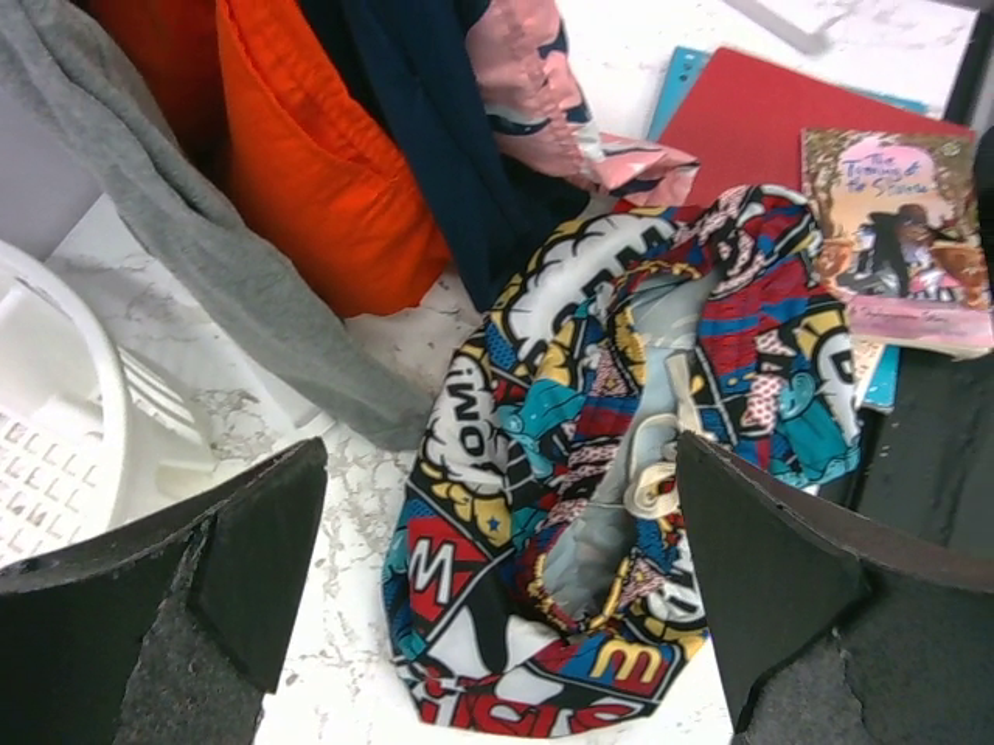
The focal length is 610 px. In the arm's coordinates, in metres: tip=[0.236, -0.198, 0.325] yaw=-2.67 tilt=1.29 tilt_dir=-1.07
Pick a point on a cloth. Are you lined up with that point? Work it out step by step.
Cloth: at (499, 652)
Where the gripper would land if lowered vertically: (555, 566)
Offset right in the image ≈ -0.034 m
Offset up in the image ≈ -0.051 m
Image right, in the arm's axes = (cos(yaw), sin(yaw)) = (cos(-2.67), sin(-2.67)) = (-0.891, -0.454)
Image up, in the arm's axes = (-sin(yaw), cos(yaw)) = (0.454, -0.891)
Move = offset right × image right + offset up × image up = -0.034 × (-0.891, -0.454) + (-0.051) × (0.454, -0.891) = (0.007, 0.061) m
Target = tip + move = (0.236, -0.198) + (0.007, 0.061) = (0.243, -0.137) m
Distance to move = √(0.007² + 0.061²) = 0.061 m
Lined up (within 0.02 m)? 0.061 ≥ 0.02, so no
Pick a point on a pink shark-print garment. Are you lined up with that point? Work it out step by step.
Pink shark-print garment: at (539, 117)
Where the gripper would land if lowered vertically: (555, 566)
Offset right in the image ≈ 0.008 m (as if seen from straight overhead; perspective puts the point's pixel left of the landing spot)
Offset up in the image ≈ 0.233 m
Image right, in the arm's axes = (cos(yaw), sin(yaw)) = (cos(-2.67), sin(-2.67)) = (-0.891, -0.454)
Image up, in the arm's axes = (-sin(yaw), cos(yaw)) = (0.454, -0.891)
Move = offset right × image right + offset up × image up = 0.008 × (-0.891, -0.454) + 0.233 × (0.454, -0.891) = (0.099, -0.211) m
Target = tip + move = (0.236, -0.198) + (0.099, -0.211) = (0.335, -0.409) m
Distance to move = √(0.099² + (-0.211)²) = 0.233 m
Lined up (within 0.02 m)? 0.233 ≥ 0.02, so no
